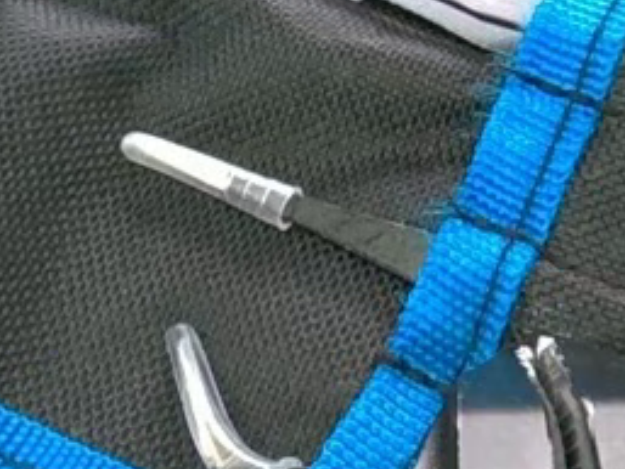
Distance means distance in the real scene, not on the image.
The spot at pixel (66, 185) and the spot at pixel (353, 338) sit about 4 cm from each other.
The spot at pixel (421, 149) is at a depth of 12 cm.
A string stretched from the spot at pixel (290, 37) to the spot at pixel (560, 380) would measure 6 cm.
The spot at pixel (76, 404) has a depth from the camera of 11 cm.
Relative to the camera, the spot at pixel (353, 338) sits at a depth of 11 cm.
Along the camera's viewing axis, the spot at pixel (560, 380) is 8 cm out.
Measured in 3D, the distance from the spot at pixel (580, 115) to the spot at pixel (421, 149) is 2 cm.
